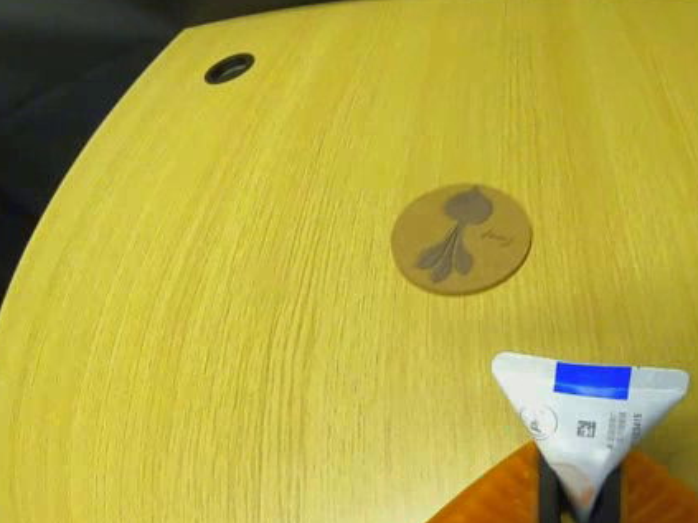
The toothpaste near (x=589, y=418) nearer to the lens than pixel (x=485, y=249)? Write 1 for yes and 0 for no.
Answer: 1
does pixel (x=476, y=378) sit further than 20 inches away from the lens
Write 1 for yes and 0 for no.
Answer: 0
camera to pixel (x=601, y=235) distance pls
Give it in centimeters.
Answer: About 23.0 centimeters
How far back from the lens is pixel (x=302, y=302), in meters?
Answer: About 0.258 meters
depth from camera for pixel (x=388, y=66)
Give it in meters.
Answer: About 0.365 meters
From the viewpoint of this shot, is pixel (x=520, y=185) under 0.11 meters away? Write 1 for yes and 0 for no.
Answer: 0
